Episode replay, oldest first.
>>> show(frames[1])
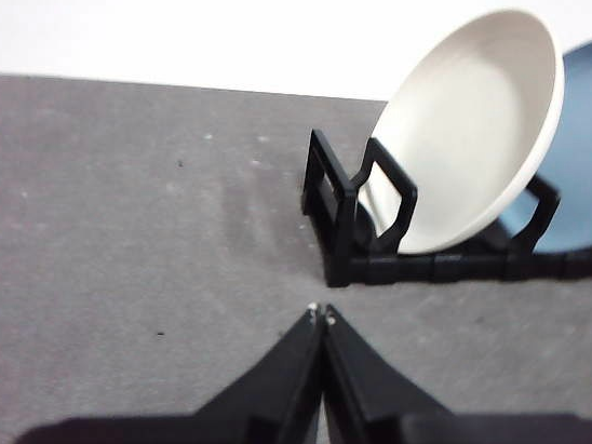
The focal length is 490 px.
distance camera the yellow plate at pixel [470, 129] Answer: Around 392 mm
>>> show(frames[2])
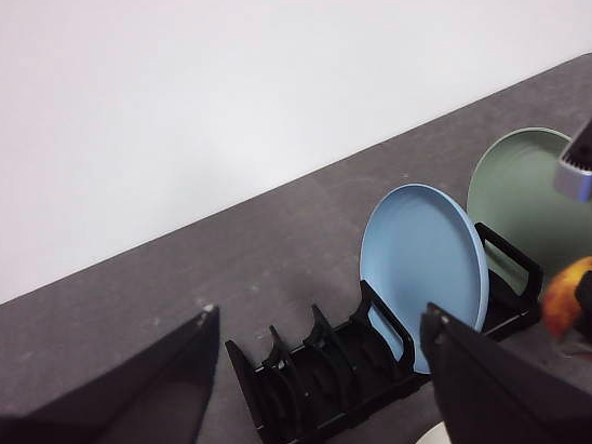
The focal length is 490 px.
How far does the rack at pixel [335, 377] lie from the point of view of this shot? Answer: Around 548 mm
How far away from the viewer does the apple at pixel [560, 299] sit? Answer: Around 312 mm
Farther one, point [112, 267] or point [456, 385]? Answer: Point [112, 267]
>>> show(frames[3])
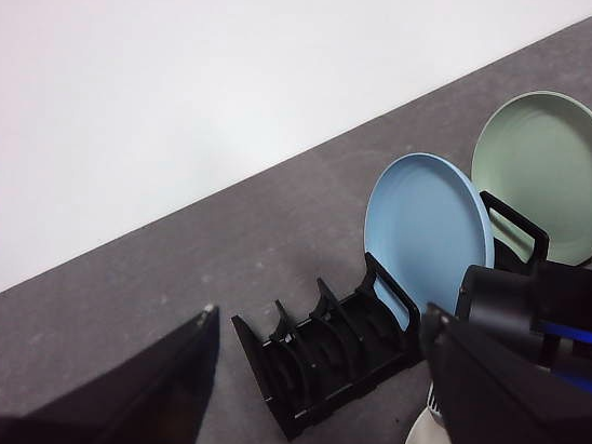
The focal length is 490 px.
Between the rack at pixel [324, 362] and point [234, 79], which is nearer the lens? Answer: The rack at pixel [324, 362]
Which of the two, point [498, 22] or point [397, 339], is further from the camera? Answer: Point [498, 22]
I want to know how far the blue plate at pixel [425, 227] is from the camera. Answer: Around 541 mm
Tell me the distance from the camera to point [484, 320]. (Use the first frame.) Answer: Around 350 mm
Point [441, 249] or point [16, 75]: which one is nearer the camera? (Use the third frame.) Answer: Point [441, 249]
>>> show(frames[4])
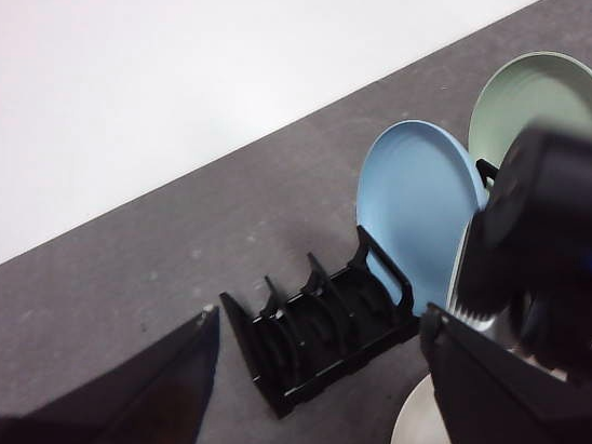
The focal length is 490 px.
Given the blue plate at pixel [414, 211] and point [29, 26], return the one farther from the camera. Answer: Point [29, 26]
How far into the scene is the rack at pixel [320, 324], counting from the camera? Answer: Around 547 mm
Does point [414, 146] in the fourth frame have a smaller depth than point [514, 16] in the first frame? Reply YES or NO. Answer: NO
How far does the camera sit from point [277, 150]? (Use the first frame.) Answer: Around 578 mm
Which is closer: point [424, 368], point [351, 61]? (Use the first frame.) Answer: Point [424, 368]
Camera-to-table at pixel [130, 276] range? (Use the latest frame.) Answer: Around 716 mm
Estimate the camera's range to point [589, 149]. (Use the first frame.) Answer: Around 413 mm
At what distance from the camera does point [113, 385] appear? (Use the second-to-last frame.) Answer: Around 90 mm
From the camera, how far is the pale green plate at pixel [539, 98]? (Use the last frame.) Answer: Around 524 mm
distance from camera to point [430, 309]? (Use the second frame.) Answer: Around 134 mm
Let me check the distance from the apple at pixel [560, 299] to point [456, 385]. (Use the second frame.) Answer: Around 249 mm
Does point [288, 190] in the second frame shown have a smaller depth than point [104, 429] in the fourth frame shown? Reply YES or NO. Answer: NO
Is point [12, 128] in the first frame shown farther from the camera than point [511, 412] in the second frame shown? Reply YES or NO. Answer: YES
